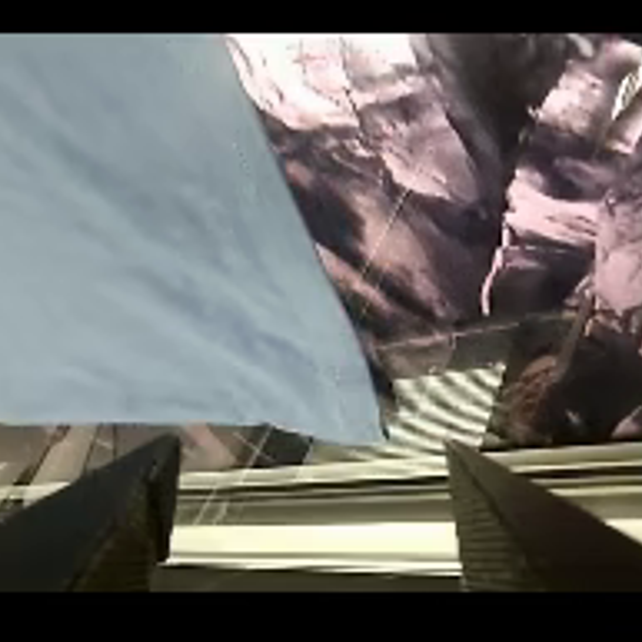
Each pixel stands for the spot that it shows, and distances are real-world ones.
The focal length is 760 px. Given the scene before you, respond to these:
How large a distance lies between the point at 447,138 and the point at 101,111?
0.13 metres

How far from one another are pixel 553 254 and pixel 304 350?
12.1 cm

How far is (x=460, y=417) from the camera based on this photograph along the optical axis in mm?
343

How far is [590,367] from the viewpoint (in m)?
0.30

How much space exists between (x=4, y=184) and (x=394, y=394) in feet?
0.65

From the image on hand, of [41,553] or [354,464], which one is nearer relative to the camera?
[41,553]

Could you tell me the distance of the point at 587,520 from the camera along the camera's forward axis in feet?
0.48

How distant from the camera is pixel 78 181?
0.32 m

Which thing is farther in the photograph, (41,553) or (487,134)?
(487,134)

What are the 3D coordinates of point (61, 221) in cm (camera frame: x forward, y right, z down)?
(34.1, -11.6, -4.5)

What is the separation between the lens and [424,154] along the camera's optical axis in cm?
26.5

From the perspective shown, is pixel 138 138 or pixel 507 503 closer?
pixel 507 503

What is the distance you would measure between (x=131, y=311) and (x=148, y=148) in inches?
3.72

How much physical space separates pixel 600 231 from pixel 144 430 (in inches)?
10.71

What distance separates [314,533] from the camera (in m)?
0.44

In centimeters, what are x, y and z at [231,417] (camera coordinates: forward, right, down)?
(39.6, -4.7, 5.1)

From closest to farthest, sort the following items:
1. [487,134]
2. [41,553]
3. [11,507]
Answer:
[41,553]
[487,134]
[11,507]

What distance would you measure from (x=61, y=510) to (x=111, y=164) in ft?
0.66

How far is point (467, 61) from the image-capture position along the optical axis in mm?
240

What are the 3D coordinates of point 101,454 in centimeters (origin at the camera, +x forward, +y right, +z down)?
(45.8, -13.4, 8.1)

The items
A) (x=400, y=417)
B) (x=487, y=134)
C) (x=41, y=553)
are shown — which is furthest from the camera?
(x=400, y=417)

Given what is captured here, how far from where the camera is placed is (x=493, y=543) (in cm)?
16.0

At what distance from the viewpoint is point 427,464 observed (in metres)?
0.37
